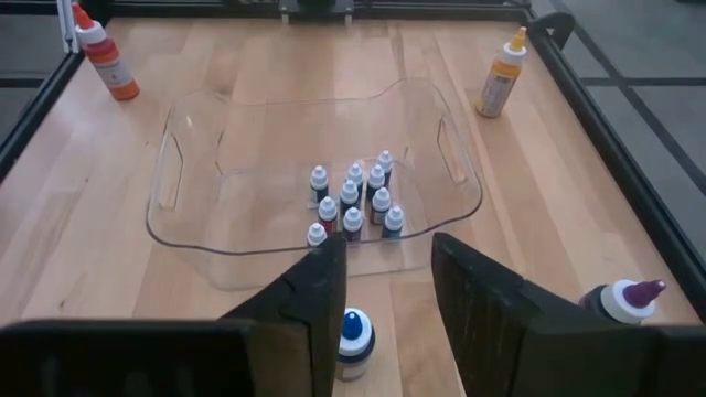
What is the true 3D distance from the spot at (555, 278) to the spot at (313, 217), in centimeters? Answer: 25.4
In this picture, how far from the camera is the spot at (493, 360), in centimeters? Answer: 6.8
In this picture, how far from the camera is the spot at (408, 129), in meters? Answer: 0.477
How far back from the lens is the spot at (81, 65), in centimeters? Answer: 53.1
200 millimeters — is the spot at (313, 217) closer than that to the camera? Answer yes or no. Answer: No
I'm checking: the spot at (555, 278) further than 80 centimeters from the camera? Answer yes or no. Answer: No
